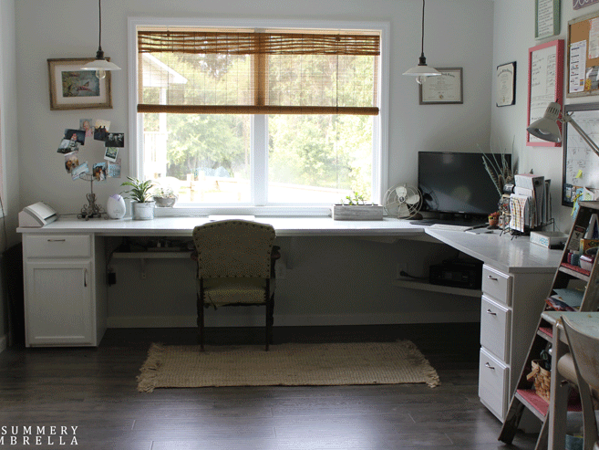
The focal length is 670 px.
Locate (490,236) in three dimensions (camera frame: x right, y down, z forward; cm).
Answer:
(110, 7, 382)

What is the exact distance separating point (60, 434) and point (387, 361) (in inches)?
74.9

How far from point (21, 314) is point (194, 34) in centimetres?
219

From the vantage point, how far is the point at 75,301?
13.9 feet

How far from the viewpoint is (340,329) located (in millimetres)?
4741

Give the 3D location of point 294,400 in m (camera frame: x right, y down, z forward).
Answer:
(-0.03, 0.92, 3.50)

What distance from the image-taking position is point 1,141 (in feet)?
13.8

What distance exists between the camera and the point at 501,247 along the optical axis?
11.2 feet

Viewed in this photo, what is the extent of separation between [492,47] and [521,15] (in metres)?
0.50

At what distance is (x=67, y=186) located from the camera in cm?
463

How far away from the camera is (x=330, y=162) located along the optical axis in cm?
482

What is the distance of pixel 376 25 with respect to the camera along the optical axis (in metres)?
4.67

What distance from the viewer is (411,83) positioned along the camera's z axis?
475 centimetres

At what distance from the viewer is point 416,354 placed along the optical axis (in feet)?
13.6

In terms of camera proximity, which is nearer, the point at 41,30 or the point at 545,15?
the point at 545,15

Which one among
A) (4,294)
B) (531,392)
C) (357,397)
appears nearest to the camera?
(531,392)

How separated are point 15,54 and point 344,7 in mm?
2241

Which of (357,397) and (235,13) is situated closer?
(357,397)

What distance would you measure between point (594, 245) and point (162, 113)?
10.1ft

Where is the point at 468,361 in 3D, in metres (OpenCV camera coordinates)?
(1.04, 0.83, 4.08)

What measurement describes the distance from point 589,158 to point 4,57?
11.6ft

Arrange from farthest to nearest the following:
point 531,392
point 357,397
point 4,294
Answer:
point 4,294 > point 357,397 > point 531,392

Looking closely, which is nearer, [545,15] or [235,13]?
[545,15]
